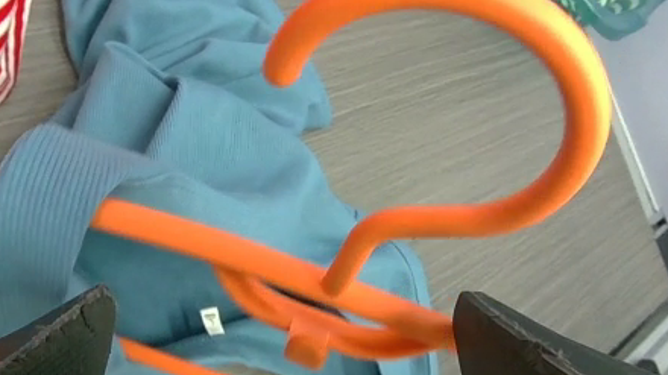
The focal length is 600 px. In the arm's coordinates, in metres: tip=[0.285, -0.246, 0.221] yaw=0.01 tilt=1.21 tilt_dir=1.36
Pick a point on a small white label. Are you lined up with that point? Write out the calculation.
Small white label: at (208, 315)
Going straight down, the gripper lands at: (290, 304)
Error right in the image: about 0.052 m (as if seen from straight overhead; perspective puts the point's pixel left of the landing spot)
Error up in the image: about 0.021 m
Image right, in the arm's axes = (cos(yaw), sin(yaw)) = (cos(0.01), sin(0.01)) = (1.000, 0.010)
Image up, in the arm's axes = (-sin(yaw), cos(yaw)) = (-0.010, 1.000)
Move = error right * image right + error up * image up = 0.052 * (1.000, 0.010) + 0.021 * (-0.010, 1.000) = (0.052, 0.022) m
Target = tip + move = (0.285, -0.246) + (0.052, 0.022) = (0.337, -0.224) m
Distance to move = sqrt(0.052^2 + 0.022^2) = 0.056 m
Lined up (within 0.02 m)? 0.056 >= 0.02, so no
